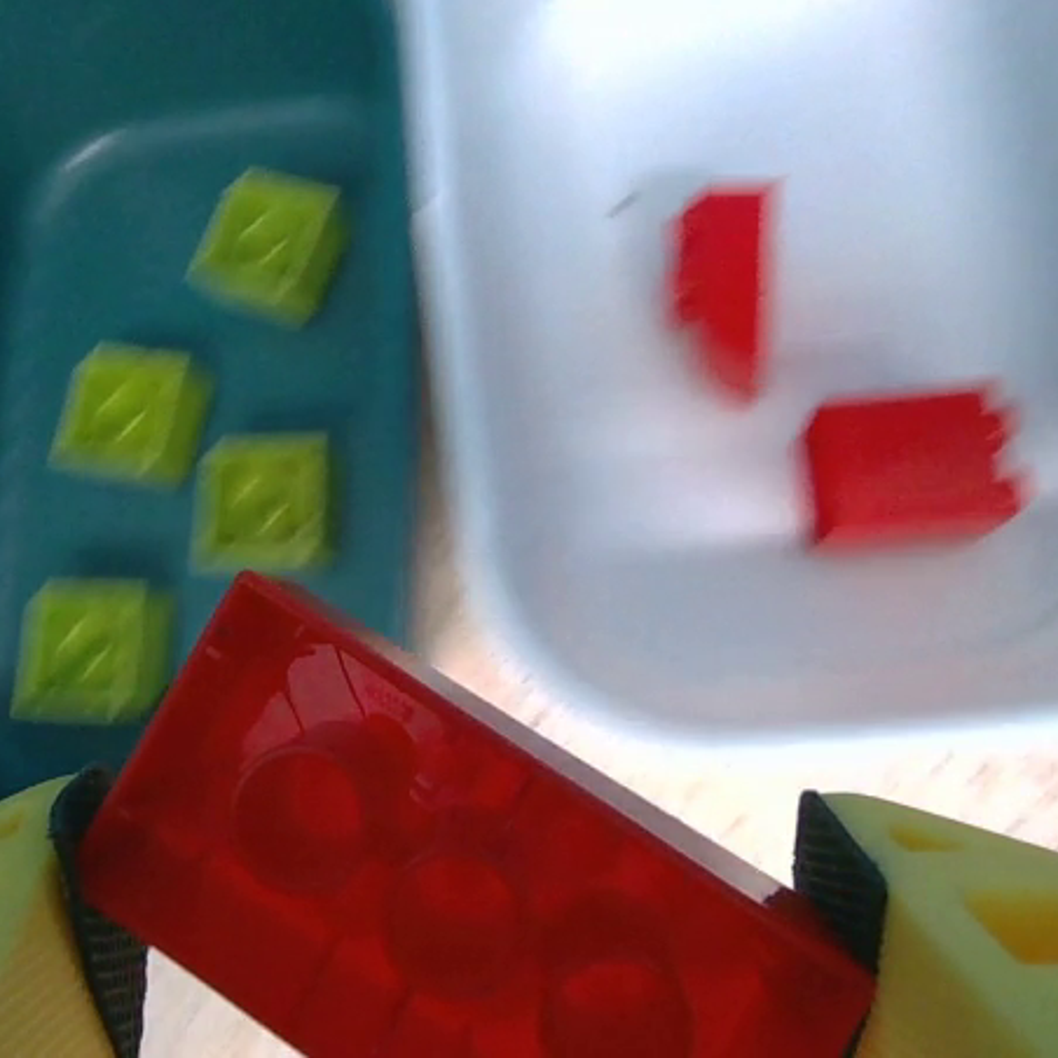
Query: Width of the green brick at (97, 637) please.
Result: 1.5 inches
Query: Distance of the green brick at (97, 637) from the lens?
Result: 9.8 inches
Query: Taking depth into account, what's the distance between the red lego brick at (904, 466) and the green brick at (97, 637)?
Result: 8.2 inches
